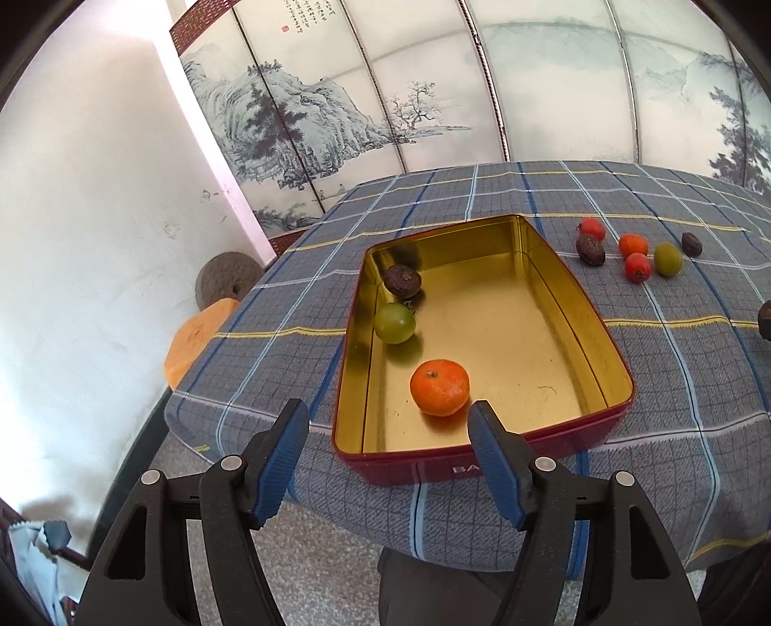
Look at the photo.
Q1. A crop window is centered on the stone disc. To re-center it on the orange mandarin near (439, 387), which way should it slide, right or left? Answer in JSON.
A1. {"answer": "right"}

Q2. Say the stone disc is blown leftward. Does it drift toward the edge or the middle of the image? Answer in JSON.
A2. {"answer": "the edge"}

Q3. Switching sharp focus from the orange mandarin near (439, 387) to the painted folding screen, should the focus distance move nearer or farther? Answer in JSON.
A3. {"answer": "farther"}

